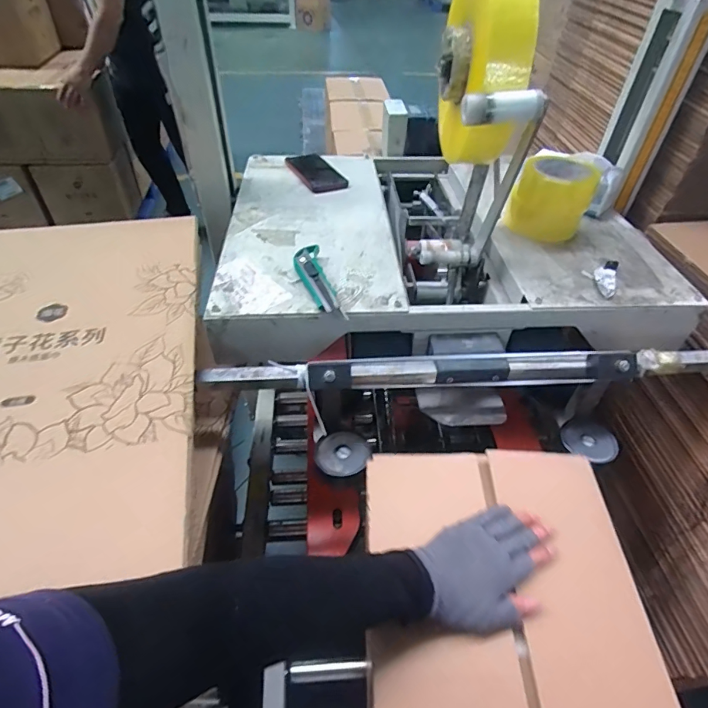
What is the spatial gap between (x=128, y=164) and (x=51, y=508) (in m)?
2.395

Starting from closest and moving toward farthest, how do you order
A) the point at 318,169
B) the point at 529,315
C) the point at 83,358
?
the point at 83,358 → the point at 529,315 → the point at 318,169

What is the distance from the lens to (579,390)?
63.2 cm

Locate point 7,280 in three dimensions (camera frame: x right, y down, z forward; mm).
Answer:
(-468, -100, 608)

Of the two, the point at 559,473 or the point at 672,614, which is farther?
the point at 672,614

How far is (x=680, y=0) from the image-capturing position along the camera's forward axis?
0.675 metres

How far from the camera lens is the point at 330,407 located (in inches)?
24.92

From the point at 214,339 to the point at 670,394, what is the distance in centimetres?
78.6

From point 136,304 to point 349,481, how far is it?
441 millimetres

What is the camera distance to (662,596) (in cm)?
88.3

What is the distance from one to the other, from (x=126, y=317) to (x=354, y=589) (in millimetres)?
429

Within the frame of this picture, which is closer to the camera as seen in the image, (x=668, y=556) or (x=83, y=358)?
(x=83, y=358)

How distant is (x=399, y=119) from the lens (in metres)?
0.940

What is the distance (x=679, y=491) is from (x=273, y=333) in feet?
2.554

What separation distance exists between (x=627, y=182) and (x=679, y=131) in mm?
100

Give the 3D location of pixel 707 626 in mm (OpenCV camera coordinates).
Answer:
(621, 478, 775)

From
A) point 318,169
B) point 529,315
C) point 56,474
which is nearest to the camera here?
point 56,474

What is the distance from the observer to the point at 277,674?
26.66 inches

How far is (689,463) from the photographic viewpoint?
773 millimetres

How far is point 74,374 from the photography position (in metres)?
0.498

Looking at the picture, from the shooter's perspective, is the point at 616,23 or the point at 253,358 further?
the point at 616,23

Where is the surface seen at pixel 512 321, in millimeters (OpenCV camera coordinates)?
(216, -45, 606)

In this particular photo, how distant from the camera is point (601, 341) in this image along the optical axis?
62.8 centimetres
